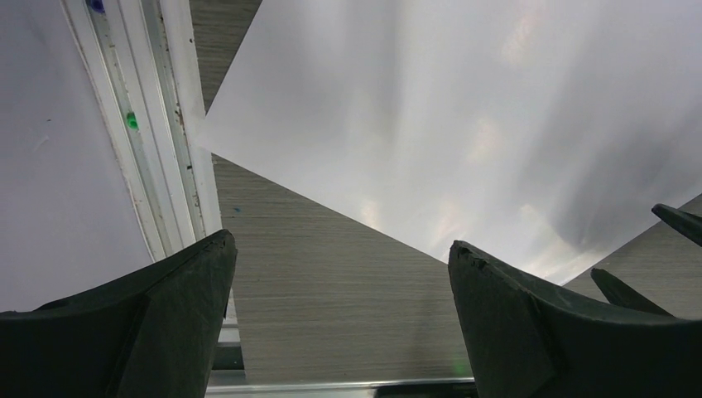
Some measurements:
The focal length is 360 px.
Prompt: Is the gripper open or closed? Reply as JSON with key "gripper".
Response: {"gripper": "open"}

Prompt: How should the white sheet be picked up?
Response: Gently by an edge, without creasing it.

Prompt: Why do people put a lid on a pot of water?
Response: It traps heat so the water boils faster.

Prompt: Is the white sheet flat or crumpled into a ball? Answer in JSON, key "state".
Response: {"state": "flat"}

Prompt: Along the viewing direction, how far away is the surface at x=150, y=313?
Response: The depth is 8.3 centimeters.

